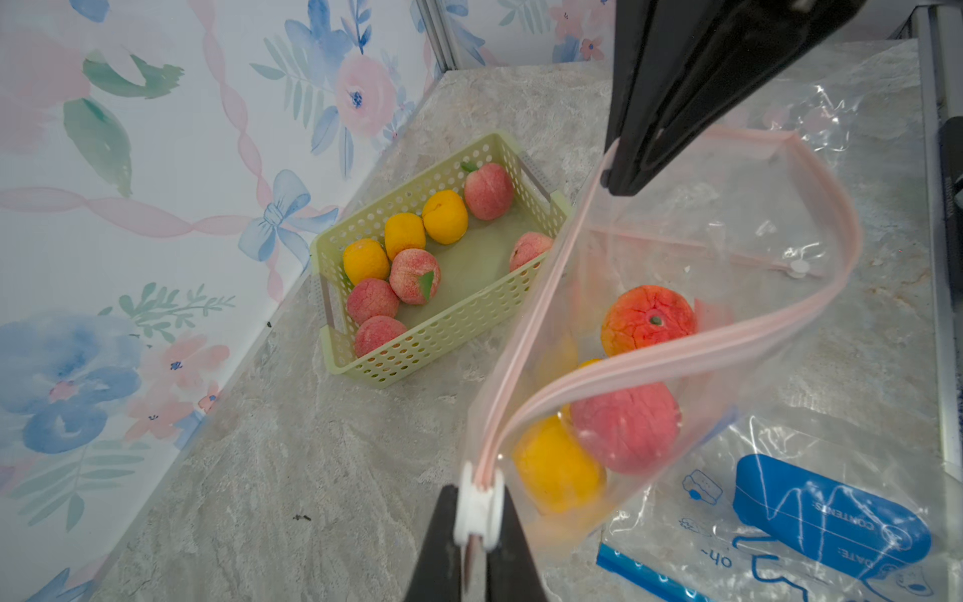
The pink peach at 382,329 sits 14.8in from the camera.
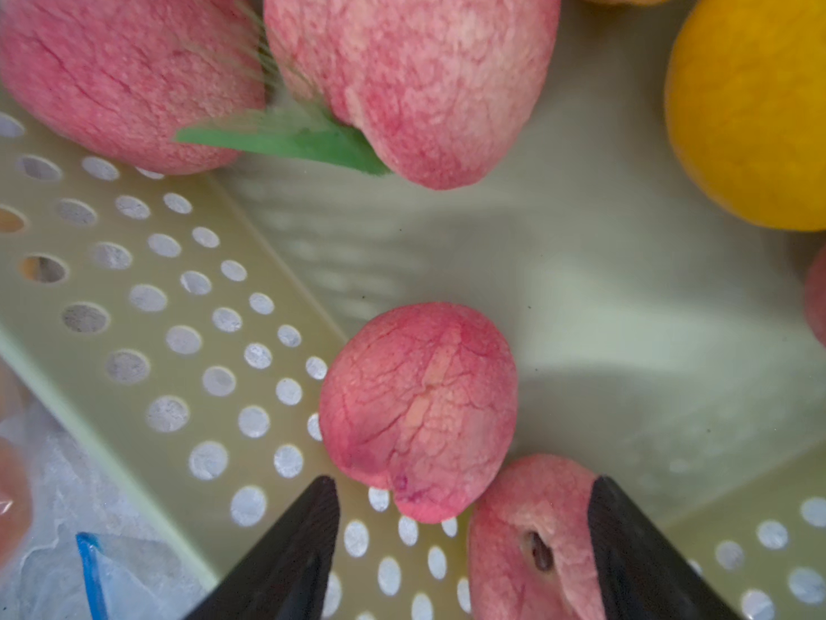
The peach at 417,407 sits 4.0in from the camera.
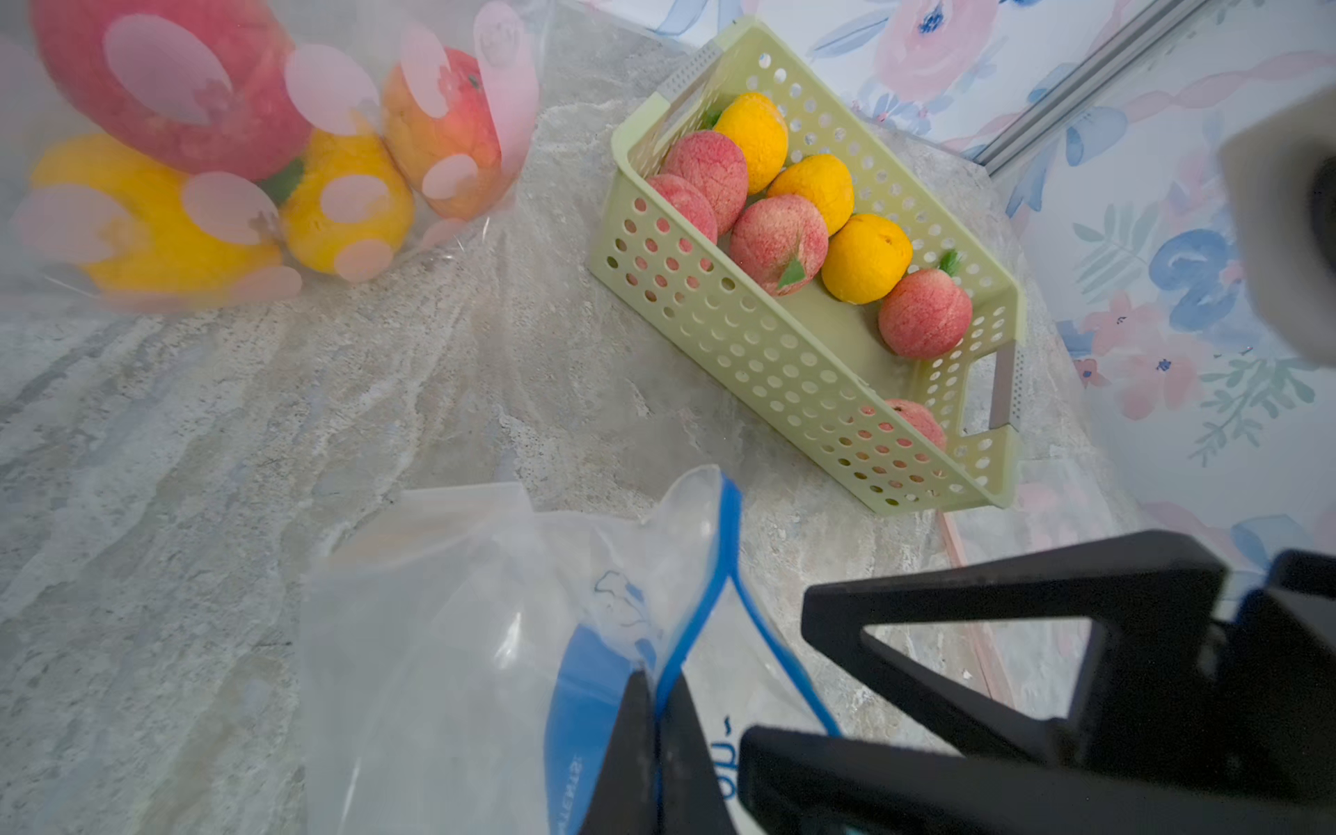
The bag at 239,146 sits 5.7in from the camera.
